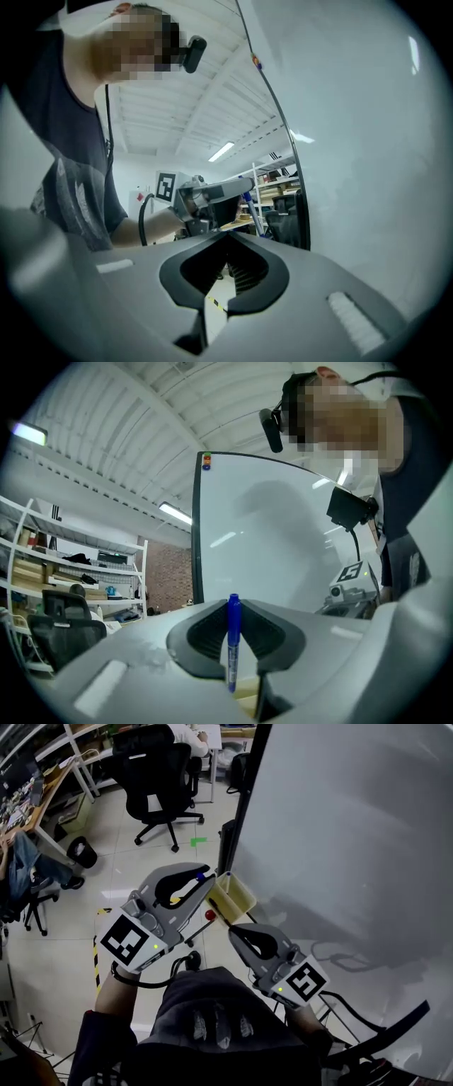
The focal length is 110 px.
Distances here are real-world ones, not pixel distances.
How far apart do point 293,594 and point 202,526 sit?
27.4cm

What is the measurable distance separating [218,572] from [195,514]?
149mm

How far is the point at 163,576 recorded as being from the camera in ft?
11.587

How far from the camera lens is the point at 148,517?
6.858 feet

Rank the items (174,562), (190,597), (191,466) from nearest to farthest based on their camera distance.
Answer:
(191,466)
(190,597)
(174,562)

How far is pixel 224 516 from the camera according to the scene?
0.854ft

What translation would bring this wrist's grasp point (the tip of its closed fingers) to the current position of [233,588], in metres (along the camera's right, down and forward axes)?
(-0.001, 0.037, 0.100)

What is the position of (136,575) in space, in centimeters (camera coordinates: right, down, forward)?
(-137.6, 45.4, 125.5)

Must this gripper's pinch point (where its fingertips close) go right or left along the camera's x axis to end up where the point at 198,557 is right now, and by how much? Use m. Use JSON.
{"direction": "left", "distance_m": 0.074}

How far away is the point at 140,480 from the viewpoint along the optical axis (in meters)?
1.279

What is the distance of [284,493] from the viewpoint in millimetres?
327

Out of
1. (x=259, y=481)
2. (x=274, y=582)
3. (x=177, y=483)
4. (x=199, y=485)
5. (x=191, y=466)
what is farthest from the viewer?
(x=177, y=483)

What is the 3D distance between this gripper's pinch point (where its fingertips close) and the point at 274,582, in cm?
15.6

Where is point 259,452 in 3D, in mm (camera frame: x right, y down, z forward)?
(451, -1380, 1277)

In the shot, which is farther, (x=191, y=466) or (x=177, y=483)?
(x=177, y=483)

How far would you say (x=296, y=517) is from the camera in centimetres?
30.1

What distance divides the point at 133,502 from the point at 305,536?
8.051 ft

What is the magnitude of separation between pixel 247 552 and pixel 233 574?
0.189ft

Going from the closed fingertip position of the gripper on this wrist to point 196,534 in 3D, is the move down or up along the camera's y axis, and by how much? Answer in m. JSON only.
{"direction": "up", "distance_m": 0.075}

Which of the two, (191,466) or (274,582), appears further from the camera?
(191,466)

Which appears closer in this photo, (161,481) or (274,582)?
(274,582)

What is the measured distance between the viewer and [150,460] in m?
1.047

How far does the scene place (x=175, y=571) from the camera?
3378 mm

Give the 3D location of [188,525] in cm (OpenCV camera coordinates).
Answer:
(-113.0, -52.0, 278.7)

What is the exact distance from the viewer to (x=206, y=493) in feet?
0.906

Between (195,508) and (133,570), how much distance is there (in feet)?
7.062

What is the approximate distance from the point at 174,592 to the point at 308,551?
3979mm
